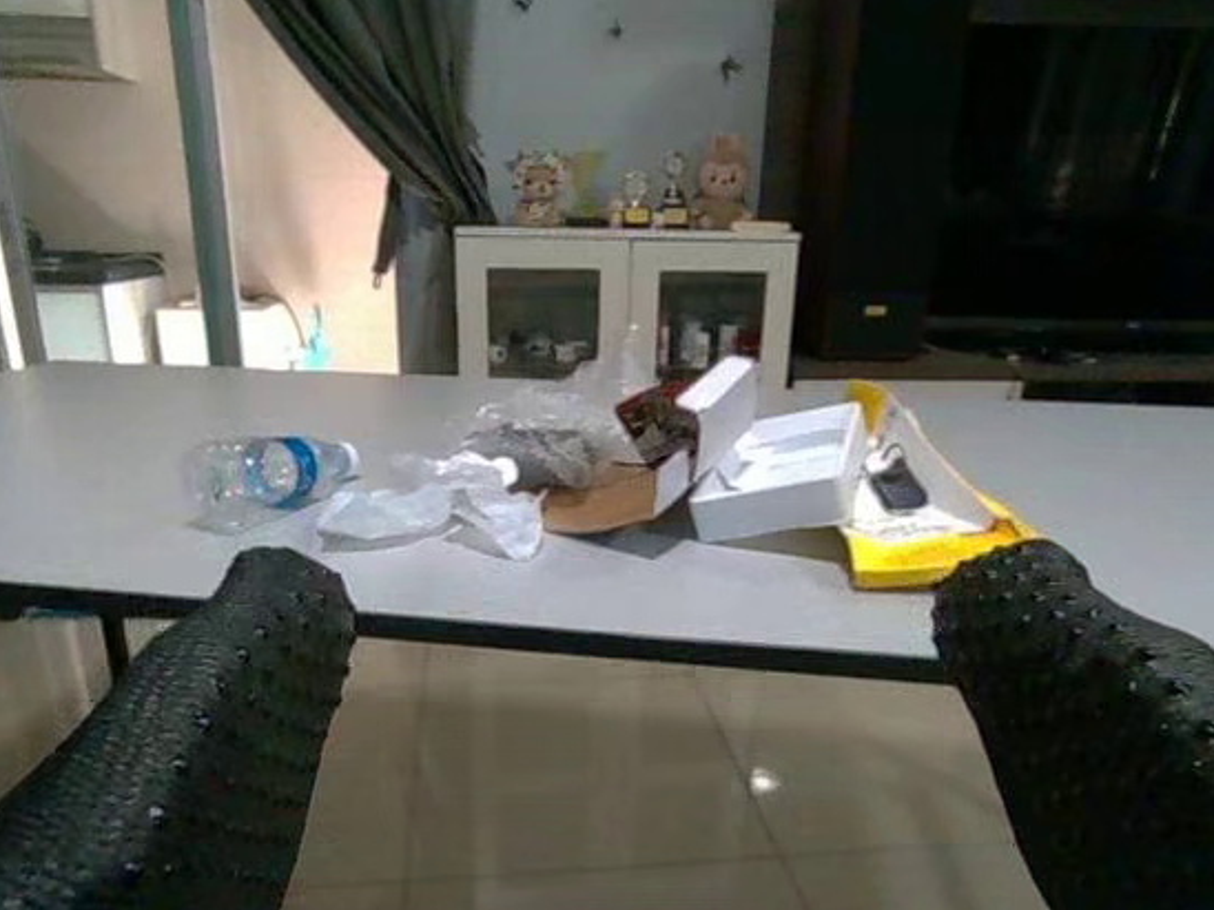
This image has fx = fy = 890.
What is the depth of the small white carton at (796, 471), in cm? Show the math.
Actual size: about 10.9 cm
Edges: (693, 491), (863, 459)
Size in the image = sqrt((863 - 693)^2 + (491 - 459)^2) = 173 px
Depth = focal length * actual size / size in the image = 890 * 10.9 / 173 = 56.1 cm
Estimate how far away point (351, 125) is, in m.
1.74
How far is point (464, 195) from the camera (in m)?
1.82
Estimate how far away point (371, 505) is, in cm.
52.9
